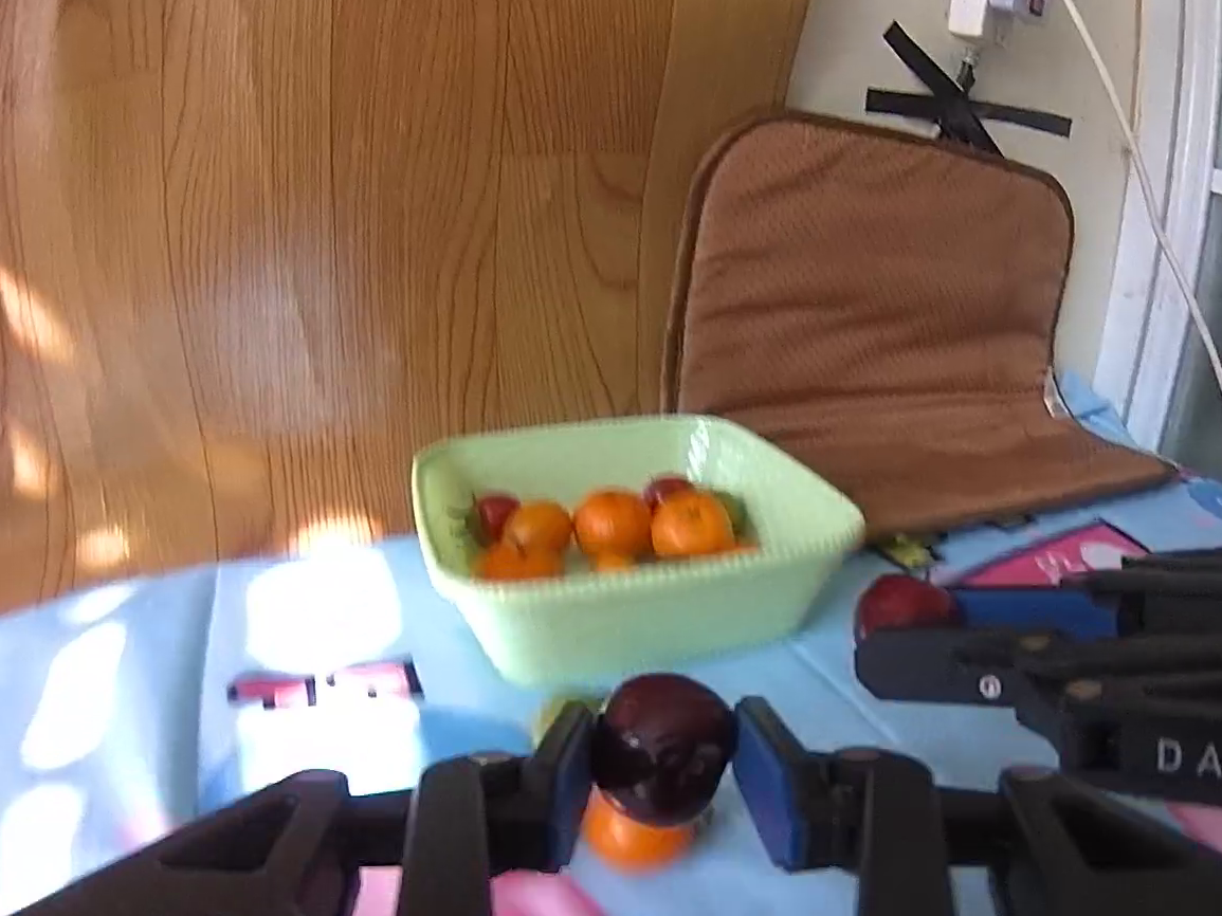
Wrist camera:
In the comparison between the brown cushion and the pale green bowl, the closer to the camera is the pale green bowl.
The cartoon-printed blue cloth appears at a camera distance of 0.244 metres.
Of the glossy dark-red round fruit at (664,737) and the small orange tomato at (646,847), the more distant from the viewpoint is the small orange tomato.
As the crow flies, the small orange tomato at (646,847) to the cartoon-printed blue cloth at (94,724) is 0.226 metres.
